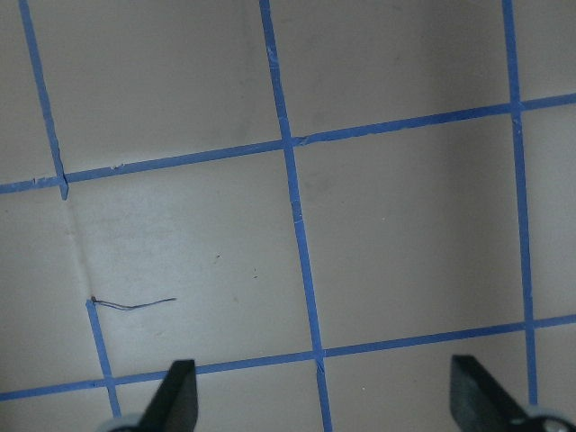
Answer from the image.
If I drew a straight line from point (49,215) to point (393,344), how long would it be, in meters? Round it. Approx. 0.41 m.
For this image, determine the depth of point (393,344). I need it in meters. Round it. Approx. 0.48 m.
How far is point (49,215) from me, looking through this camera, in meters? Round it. Approx. 0.45 m.
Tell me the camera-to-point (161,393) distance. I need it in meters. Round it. Approx. 0.12 m.
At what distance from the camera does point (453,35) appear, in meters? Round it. Approx. 0.42 m.
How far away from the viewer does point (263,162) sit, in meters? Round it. Approx. 0.44 m.
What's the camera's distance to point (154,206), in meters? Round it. Approx. 0.45 m.
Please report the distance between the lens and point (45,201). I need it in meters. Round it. Approx. 0.45 m.
